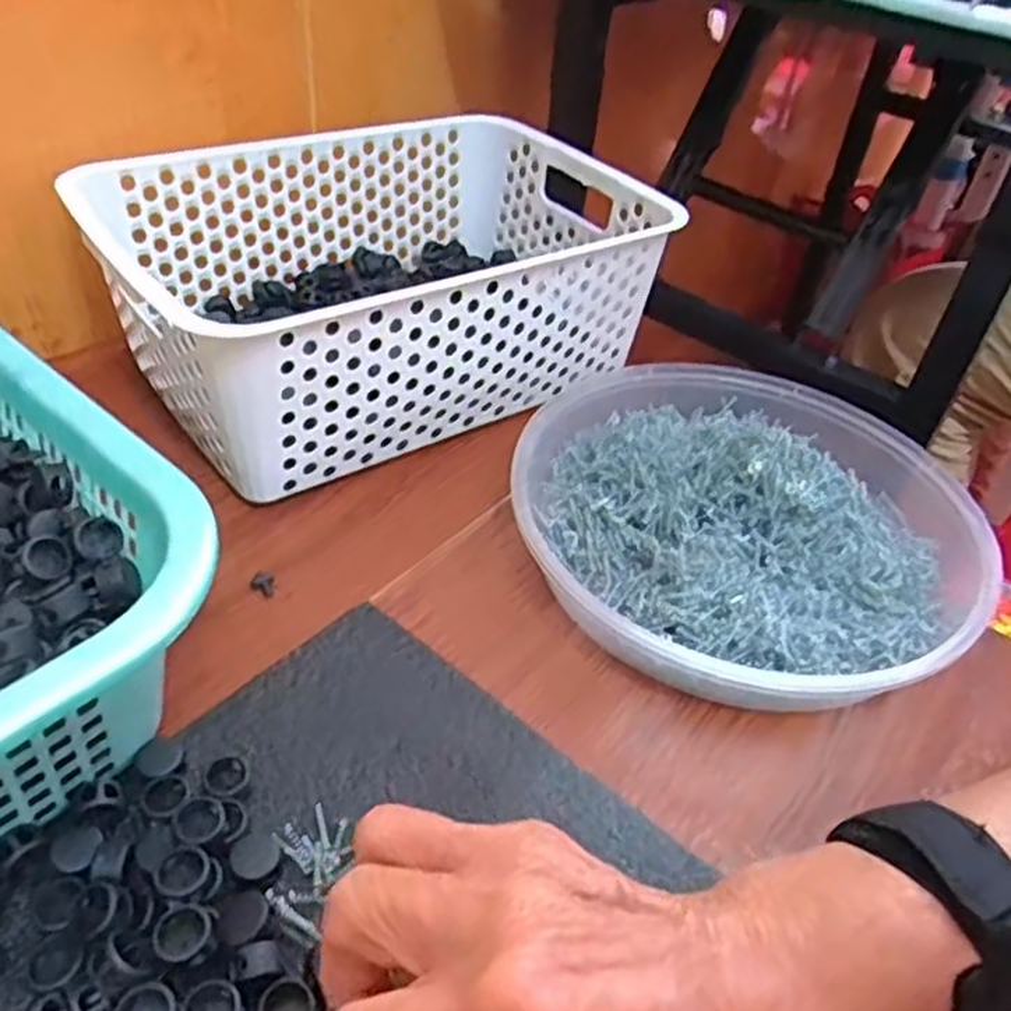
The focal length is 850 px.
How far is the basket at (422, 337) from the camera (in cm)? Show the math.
Opposite edges: (159, 395), (685, 206)
Actual span ~ 33.9 cm
Apparent span = sqrt((685 - 159)**2 + (395 - 206)**2) = 559 px
Distance = focal length * actual span / apparent span = 850 * 33.9 / 559 = 51.5 cm
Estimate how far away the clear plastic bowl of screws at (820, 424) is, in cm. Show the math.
Opposite edges: (515, 446), (988, 626)
Actual span ~ 26.1 cm
Apparent span = sqrt((988 - 515)**2 + (626 - 446)**2) = 506 px
Distance = focal length * actual span / apparent span = 850 * 26.1 / 506 = 43.8 cm
